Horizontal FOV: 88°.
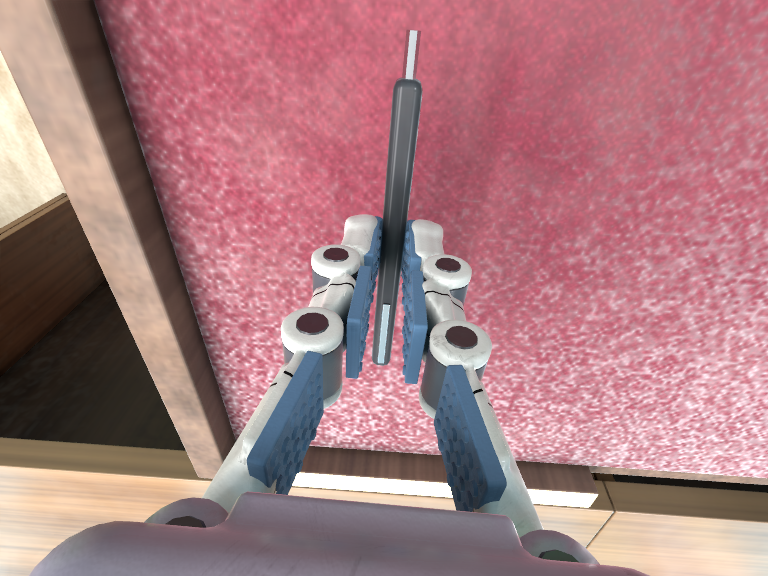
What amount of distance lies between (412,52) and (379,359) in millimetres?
122

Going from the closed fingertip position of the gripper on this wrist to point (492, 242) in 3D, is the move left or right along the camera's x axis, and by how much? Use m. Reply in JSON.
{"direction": "right", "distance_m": 0.052}

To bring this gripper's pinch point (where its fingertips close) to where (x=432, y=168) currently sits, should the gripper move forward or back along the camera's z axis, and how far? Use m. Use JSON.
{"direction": "forward", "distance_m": 0.038}

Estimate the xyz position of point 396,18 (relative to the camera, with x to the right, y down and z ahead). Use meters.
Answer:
(0.005, -0.099, 0.146)

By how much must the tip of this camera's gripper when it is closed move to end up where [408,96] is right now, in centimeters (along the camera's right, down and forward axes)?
(0.5, -5.0, -2.2)

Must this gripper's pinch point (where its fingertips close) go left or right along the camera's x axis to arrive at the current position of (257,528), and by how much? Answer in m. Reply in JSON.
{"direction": "left", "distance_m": 0.018}

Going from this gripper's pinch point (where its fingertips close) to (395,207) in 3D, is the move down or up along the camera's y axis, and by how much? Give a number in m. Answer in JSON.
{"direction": "up", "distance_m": 0.021}

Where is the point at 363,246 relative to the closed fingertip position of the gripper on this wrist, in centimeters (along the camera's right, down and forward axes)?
(-0.9, -0.6, -1.3)

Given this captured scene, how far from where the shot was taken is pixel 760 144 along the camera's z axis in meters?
0.165

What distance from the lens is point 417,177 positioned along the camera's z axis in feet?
0.594

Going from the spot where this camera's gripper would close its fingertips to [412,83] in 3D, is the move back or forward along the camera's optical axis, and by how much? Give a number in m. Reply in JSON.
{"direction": "back", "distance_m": 0.023}

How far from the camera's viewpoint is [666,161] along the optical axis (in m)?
0.171

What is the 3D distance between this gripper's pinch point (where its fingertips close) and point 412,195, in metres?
0.060

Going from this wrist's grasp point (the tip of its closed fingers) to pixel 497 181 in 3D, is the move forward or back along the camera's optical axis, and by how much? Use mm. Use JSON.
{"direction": "forward", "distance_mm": 40}

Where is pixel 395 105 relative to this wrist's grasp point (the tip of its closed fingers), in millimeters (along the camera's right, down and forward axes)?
(1, -48, -20)

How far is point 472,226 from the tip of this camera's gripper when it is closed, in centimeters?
7.2

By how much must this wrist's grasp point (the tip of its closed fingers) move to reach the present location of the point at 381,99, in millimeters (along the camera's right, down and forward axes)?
(-3, -70, 23)

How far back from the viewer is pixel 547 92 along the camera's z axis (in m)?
0.158
